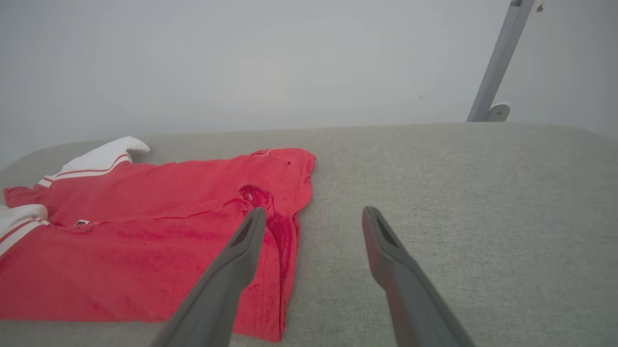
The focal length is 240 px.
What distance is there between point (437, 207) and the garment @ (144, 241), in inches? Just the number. 12
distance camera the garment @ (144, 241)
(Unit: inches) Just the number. 9
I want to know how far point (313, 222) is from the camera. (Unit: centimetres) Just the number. 24
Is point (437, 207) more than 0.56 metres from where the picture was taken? no
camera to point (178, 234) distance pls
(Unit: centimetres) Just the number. 24
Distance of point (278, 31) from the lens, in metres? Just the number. 0.42
